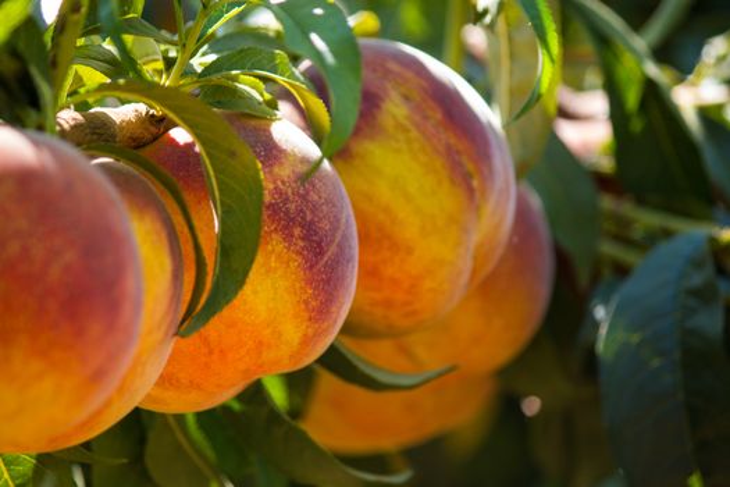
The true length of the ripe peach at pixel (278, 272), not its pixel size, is 7.0 centimeters.
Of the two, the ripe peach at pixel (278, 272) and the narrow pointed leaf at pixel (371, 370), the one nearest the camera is the ripe peach.
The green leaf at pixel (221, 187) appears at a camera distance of 51.2 centimeters.
